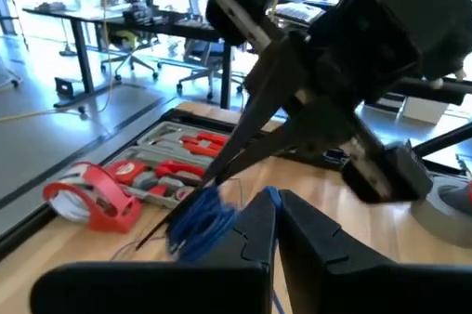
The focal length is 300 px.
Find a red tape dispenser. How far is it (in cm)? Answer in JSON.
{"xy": [87, 198], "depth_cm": 43.6}
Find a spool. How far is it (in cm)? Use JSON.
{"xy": [461, 227], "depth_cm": 48.5}
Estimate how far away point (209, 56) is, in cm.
308.7
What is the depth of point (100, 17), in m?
2.152
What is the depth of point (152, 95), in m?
3.166
